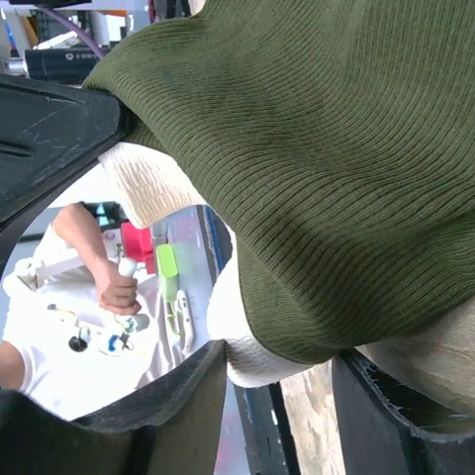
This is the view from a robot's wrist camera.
**Question:** Distance the end effector must still advance to draw level with the garment at [374, 128] in millimetres? Number only.
**Answer:** 12

**Question:** Is the closest approach of the TCP's axis to the garment at [374, 128] within 30 millimeters? Answer yes or no.
**Answer:** No

